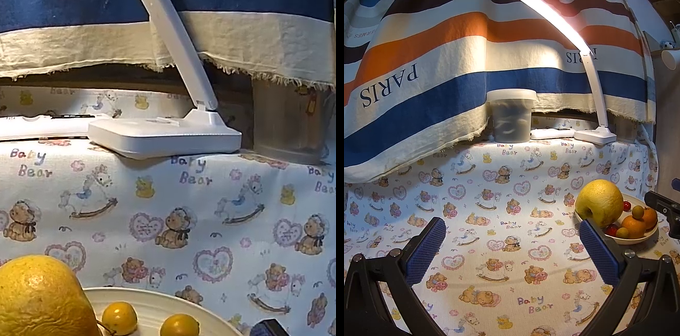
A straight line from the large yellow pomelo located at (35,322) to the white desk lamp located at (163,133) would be 0.174m long.
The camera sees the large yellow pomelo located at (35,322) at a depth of 0.164m.
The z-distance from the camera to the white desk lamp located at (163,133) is 0.285m.
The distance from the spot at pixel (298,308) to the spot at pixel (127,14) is 0.344m.
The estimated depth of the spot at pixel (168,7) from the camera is 0.289m.
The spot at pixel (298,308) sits 0.297m from the camera.
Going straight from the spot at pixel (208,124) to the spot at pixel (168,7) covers 0.115m.
